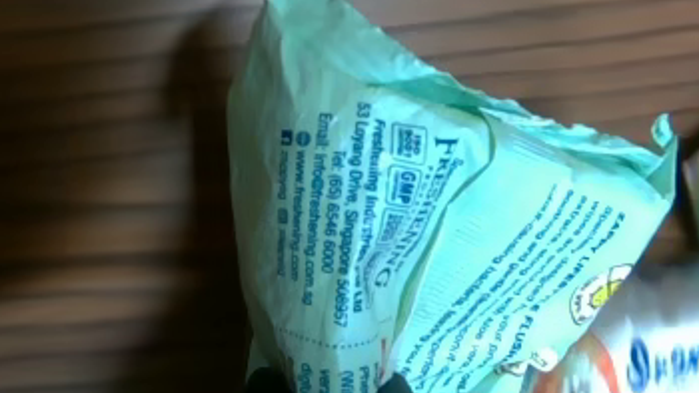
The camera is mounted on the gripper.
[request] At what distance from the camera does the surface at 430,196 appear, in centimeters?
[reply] 8.1 centimeters
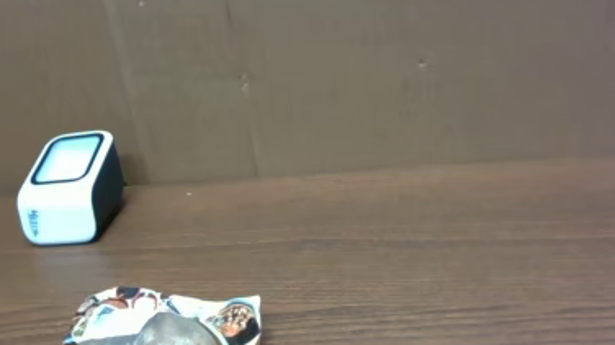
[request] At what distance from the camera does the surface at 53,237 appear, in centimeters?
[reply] 53.6 centimeters
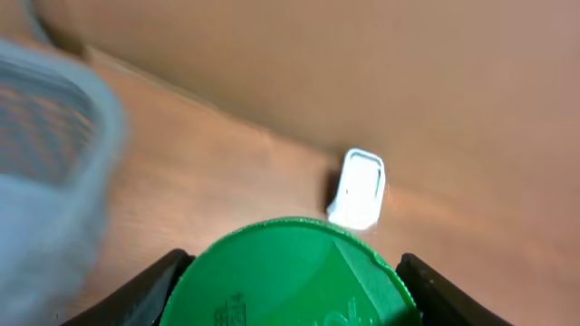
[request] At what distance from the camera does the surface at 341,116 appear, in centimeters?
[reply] 58.7 centimeters
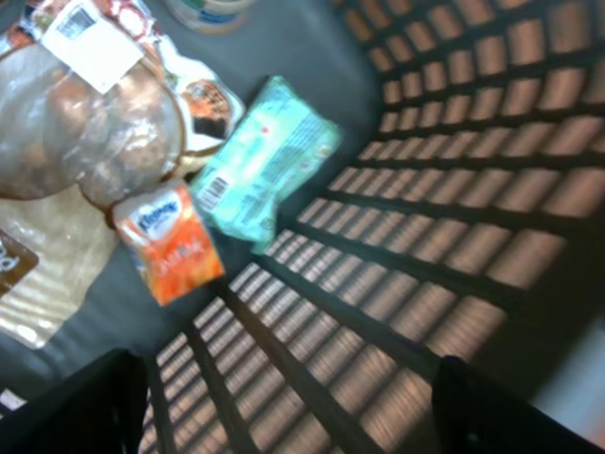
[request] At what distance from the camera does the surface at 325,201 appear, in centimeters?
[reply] 31.4 centimeters
